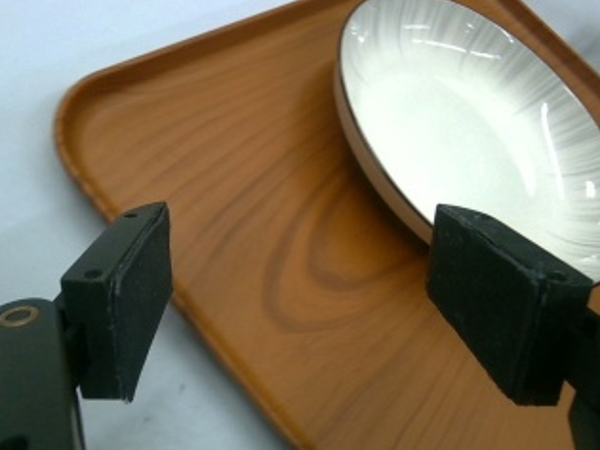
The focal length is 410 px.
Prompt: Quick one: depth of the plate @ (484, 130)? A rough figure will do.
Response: 26 centimeters

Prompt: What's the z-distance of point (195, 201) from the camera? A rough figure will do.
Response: 16 centimeters

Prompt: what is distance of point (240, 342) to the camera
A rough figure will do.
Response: 15 centimeters

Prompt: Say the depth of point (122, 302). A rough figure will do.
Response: 7 centimeters

